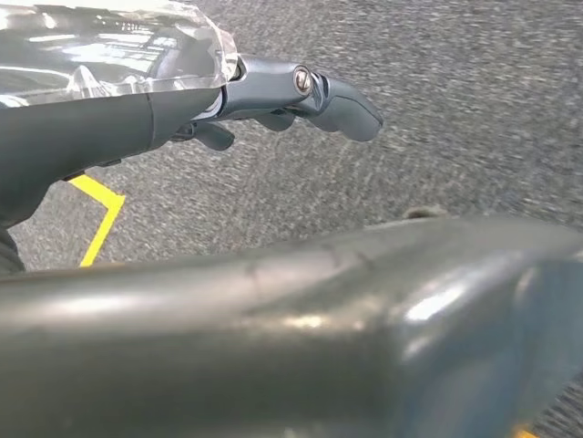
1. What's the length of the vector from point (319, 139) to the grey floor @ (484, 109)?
302 mm
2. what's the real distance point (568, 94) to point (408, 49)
283 mm
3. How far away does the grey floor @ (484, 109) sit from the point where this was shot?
666 mm
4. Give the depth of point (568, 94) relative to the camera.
610 mm
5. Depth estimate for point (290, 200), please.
807 mm
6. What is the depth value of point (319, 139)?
812 mm
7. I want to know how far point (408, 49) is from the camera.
762 mm
